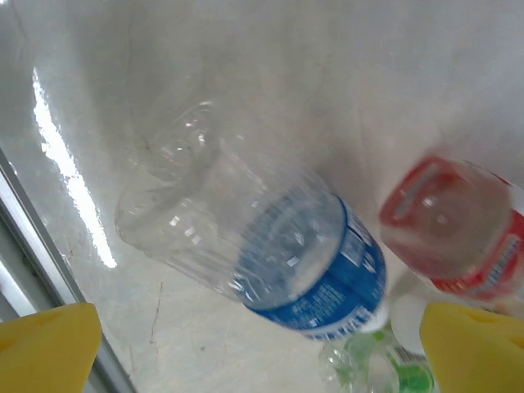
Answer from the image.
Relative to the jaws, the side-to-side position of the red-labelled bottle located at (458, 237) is 9.7 centimeters right.
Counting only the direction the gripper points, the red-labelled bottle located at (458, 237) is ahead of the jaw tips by 6.2 centimeters.
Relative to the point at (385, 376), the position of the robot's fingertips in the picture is higher.
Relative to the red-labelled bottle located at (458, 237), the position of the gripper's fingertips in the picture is lower.
